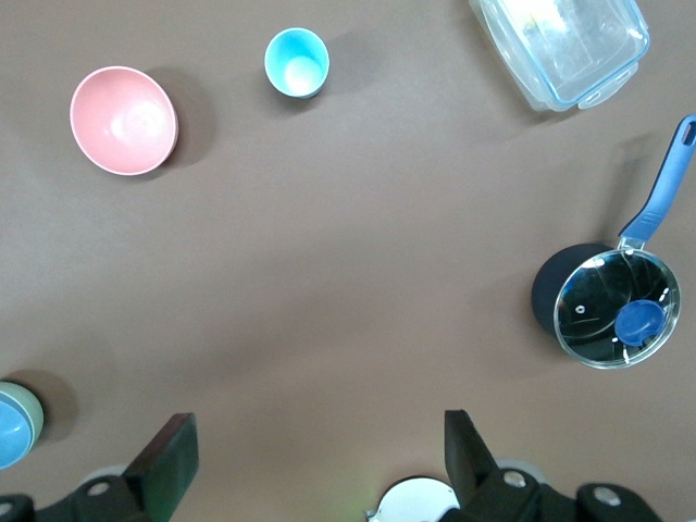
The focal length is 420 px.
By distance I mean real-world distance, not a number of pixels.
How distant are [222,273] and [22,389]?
35.8 cm

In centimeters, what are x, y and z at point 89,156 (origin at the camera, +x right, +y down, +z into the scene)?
(-34.3, -14.0, 54.8)

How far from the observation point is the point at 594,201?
612 mm

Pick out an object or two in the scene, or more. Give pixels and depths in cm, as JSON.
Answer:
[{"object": "black pot", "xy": [596, 307], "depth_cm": 55.5}]

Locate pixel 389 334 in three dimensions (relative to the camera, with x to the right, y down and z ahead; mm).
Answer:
(61, 111, 656)

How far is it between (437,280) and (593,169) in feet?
0.897

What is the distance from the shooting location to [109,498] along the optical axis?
99 millimetres

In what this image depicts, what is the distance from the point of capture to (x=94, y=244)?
0.625 meters

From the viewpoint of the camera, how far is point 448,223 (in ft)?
2.029

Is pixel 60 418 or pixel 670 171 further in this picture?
pixel 60 418

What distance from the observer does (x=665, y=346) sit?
66.1 centimetres

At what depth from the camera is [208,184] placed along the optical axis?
0.606m

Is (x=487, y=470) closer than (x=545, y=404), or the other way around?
(x=487, y=470)

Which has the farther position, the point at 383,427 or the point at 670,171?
the point at 383,427

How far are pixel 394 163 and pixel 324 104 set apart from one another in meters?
0.126

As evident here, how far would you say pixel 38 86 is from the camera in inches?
22.67

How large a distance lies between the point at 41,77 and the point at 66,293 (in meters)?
0.309

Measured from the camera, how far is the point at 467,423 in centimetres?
13.6
